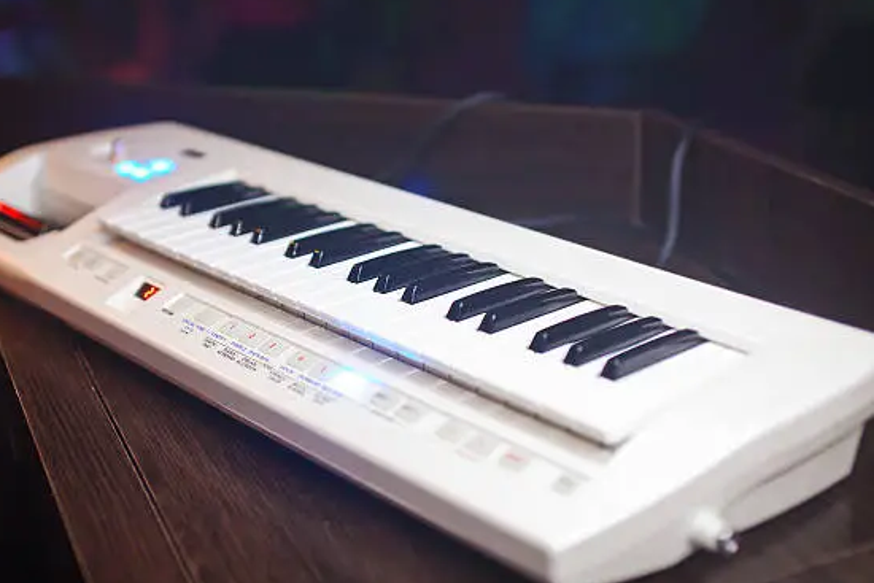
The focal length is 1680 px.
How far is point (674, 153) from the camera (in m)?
1.506
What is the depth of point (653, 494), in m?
0.932
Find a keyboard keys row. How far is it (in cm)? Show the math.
Location: (412, 278)
Edges: (150, 221), (703, 340)
Apparent span = √((703 − 150)² + (340 − 221)²) = 566 px
Physical span ≈ 38.7 cm
Distance = focal length × physical span ÷ apparent span = 1680 × 38.7 ÷ 566 = 114.9 cm
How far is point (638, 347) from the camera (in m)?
1.033
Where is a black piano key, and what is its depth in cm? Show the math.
Location: (528, 308)
Edges: (479, 326), (580, 296)
Apparent span = √((580 − 479)² + (326 − 296)²) = 105 px
Physical span ≈ 6.9 cm
Distance = focal length × physical span ÷ apparent span = 1680 × 6.9 ÷ 105 = 110.4 cm
